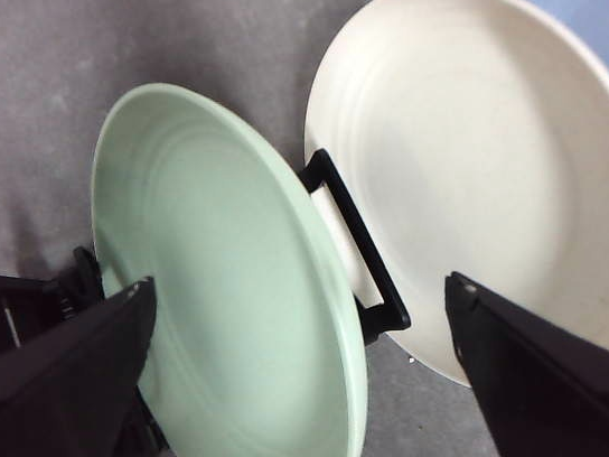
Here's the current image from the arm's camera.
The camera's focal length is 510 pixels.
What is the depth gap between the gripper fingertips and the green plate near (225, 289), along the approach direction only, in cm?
9.5

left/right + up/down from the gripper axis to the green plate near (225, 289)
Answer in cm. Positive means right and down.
-3.6, 5.8

